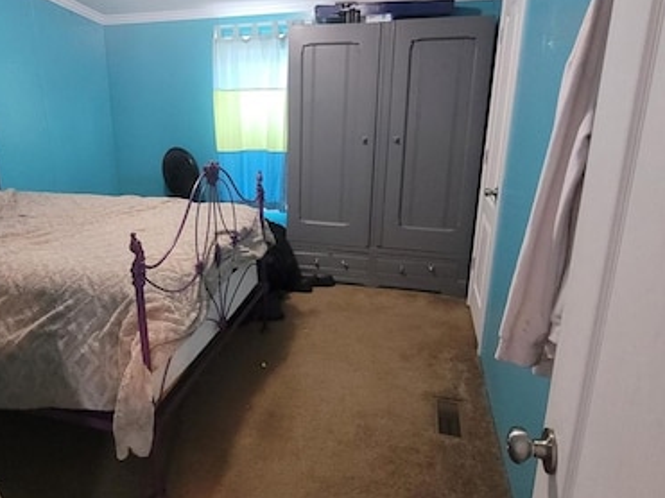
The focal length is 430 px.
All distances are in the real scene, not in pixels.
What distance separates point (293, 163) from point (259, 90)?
87cm

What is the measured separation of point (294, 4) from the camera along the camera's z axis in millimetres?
3525

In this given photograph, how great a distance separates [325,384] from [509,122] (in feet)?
5.15

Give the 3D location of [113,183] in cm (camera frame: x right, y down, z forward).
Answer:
(-225, -67, 405)

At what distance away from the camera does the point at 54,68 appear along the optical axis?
3095 mm

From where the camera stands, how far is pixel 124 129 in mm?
3961

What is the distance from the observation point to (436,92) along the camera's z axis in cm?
313

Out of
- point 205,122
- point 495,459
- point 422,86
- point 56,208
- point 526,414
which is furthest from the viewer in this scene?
point 205,122

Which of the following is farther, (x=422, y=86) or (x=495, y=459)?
(x=422, y=86)

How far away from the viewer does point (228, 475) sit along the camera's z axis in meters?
1.66

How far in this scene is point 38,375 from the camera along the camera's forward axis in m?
1.35

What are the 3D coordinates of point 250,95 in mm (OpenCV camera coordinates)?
(-765, -1390, 3730)

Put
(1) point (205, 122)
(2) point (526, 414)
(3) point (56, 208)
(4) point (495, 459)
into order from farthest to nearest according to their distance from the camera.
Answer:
(1) point (205, 122), (3) point (56, 208), (4) point (495, 459), (2) point (526, 414)

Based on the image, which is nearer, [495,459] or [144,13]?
[495,459]

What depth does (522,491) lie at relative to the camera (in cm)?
156

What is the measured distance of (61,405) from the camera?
1.36m

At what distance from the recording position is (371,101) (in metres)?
3.19

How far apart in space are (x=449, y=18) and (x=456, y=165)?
989 mm

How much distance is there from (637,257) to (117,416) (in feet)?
4.46

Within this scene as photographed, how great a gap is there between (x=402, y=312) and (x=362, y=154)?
119cm

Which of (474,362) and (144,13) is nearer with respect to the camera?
(474,362)

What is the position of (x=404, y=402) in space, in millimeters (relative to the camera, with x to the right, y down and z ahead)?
(316, 727, 2195)

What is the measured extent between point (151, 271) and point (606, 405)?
1372mm
